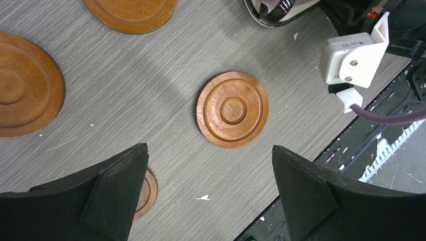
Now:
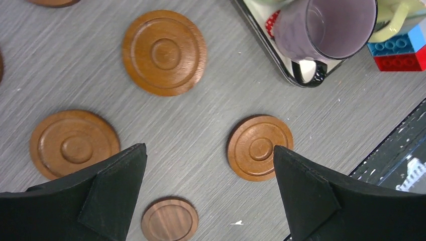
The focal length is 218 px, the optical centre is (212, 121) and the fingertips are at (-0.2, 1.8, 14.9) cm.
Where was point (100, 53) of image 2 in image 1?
out of view
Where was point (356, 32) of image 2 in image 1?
out of view
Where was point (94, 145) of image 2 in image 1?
[29, 82]
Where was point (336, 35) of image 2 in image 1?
out of view
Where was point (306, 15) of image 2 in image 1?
out of view
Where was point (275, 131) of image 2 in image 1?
[250, 92]
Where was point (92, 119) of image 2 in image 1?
[28, 47]
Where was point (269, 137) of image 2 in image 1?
[243, 98]
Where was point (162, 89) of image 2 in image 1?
[123, 23]
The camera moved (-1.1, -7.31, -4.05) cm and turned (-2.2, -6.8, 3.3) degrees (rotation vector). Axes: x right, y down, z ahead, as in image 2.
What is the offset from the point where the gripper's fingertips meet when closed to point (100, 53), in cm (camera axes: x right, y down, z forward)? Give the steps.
Same point in image 1: out of view, so can't triangulate
Estimated depth ≈ 27.7 cm
Right of the camera ≈ -14.4 cm
Down from the camera ≈ -8.8 cm
From the fingertips = (right, down, depth) - fingertips = (-14.4, -8.8, 27.7) - (-0.2, 1.8, 14.9) = (-14.2, -10.6, 12.8) cm
Between the fingers? no
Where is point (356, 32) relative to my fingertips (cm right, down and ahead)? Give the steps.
Same point in image 1: out of view, so can't triangulate
Estimated depth ≈ 25.7 cm
Right of the camera ≈ 17.2 cm
Down from the camera ≈ -10.7 cm
From the fingertips = (right, down, depth) - fingertips = (17.2, -10.7, 25.7) - (-0.2, 1.8, 14.9) = (17.4, -12.5, 10.8) cm
Between the fingers? no
